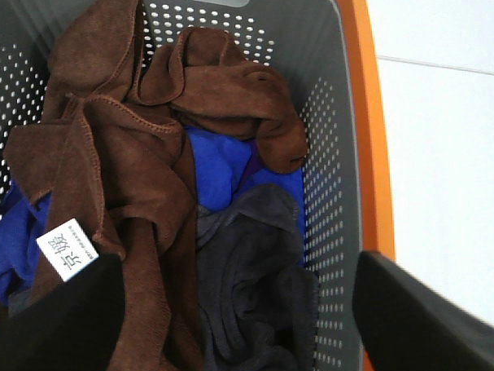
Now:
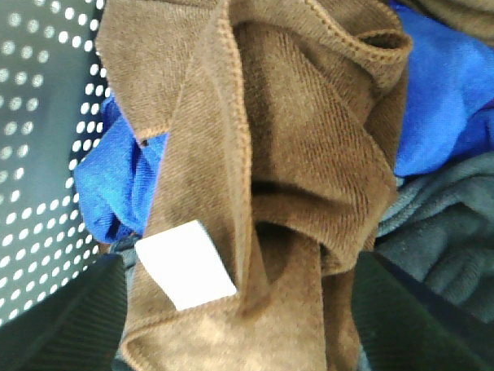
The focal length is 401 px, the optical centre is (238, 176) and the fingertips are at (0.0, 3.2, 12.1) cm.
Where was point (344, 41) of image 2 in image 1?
[145, 124]
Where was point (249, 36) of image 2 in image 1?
[97, 130]
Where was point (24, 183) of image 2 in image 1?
out of view
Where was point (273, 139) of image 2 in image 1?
[117, 174]
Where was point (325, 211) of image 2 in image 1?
[150, 204]
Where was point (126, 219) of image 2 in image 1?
[22, 273]
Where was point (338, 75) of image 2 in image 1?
[148, 143]
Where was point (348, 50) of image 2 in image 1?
[148, 128]
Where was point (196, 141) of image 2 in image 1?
[72, 184]
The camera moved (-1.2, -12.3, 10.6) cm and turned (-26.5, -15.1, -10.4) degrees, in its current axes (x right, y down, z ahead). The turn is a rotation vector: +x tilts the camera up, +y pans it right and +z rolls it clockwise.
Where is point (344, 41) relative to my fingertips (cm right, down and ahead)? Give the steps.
Same point in image 1: (145, 124)
Lens distortion: small
Without the rotation = (145, 124) rotated by (26.5, 15.1, 10.4) degrees = (278, -99)
Parallax in y = -99 - 41 = -140 px
Pixels from centre = -99 - 176 = -275 px
Depth = (focal length * move down - pixels from centre * move ahead) / parallax = (401 * (-12.3) - (-275) * 10.6) / (-140) = (-4932.3 - (-2915)) / (-140) = -2017.3 / (-140) = 14.4 cm
Right of the camera = (x - centre x) * depth / focal length = (344 - 238) * 14.4 / 401 = 3.8 cm
Down from the camera = (y - centre y) * depth / focal length = (41 - 176) * 14.4 / 401 = -4.8 cm
From the fingertips = (right, down, depth) - fingertips = (3.8, -4.8, 14.4) - (0.0, 3.2, 12.1) = (3.8, -8.0, 2.3) cm
Would the fingertips close on that exact spot? no
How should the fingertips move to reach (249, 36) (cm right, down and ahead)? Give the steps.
Same point in image 1: (97, 130)
Lens distortion: small
Without the rotation = (97, 130) rotated by (26.5, 15.1, 10.4) degrees = (224, -96)
Parallax in y = -96 - 36 = -132 px
Pixels from centre = -96 - 176 = -272 px
Depth = (focal length * move down - pixels from centre * move ahead) / parallax = (401 * (-12.3) - (-272) * 10.6) / (-132) = (-4932.3 - (-2883.2)) / (-132) = -2049.1 / (-132) = 15.5 cm
Right of the camera = (x - centre x) * depth / focal length = (249 - 238) * 15.5 / 401 = 0.4 cm
Down from the camera = (y - centre y) * depth / focal length = (36 - 176) * 15.5 / 401 = -5.4 cm
From the fingertips = (right, down, depth) - fingertips = (0.4, -5.4, 15.5) - (0.0, 3.2, 12.1) = (0.4, -8.6, 3.4) cm
Would the fingertips close on that exact spot? no
